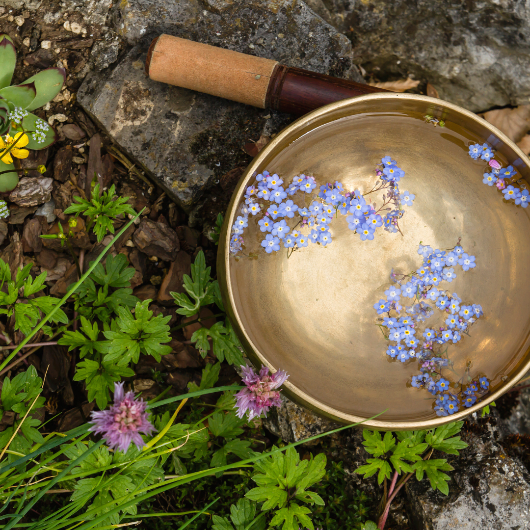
Operator: Tell me how far into the scene the mallet leather-wrapped handle sits, measured from the camera. In centimetres, please.
Robot: 33.4 centimeters
Operator: the mallet leather-wrapped handle, width
In centimetres, please.
Robot: 2.4 centimeters
Operator: Estimate the real-world distance between the green leaf near (268, 496) and the mallet leather-wrapped handle near (245, 77). In centimetres, please.
Robot: 21.5 centimeters
